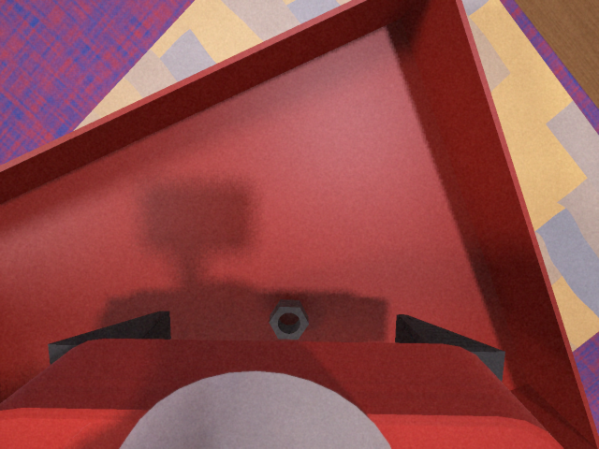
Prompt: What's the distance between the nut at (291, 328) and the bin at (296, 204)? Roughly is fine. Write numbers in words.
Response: Seven centimetres.

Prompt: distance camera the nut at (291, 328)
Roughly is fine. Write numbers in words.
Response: Twenty centimetres.

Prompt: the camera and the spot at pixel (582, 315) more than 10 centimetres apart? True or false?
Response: True.

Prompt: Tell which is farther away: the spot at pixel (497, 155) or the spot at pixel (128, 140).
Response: The spot at pixel (128, 140).

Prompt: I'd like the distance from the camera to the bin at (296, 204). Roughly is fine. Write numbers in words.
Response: Nineteen centimetres.

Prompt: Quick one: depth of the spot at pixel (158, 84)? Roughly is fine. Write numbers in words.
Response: Eighteen centimetres.

